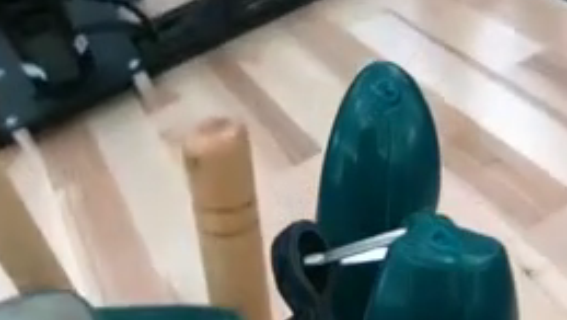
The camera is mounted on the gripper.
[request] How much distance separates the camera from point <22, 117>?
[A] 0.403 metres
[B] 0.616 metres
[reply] B
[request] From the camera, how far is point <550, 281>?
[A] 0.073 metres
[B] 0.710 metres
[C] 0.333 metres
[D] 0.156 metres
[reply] C
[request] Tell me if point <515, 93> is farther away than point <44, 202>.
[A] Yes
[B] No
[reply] B
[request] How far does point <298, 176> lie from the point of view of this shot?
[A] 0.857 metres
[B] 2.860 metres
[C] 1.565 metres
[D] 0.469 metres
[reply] D
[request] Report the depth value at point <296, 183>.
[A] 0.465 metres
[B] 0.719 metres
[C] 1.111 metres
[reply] A
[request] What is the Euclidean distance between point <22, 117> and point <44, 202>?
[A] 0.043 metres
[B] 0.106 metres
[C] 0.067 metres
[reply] B
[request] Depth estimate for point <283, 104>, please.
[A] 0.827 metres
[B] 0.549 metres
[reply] B
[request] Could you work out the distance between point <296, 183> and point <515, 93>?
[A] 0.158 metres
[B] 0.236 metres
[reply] A
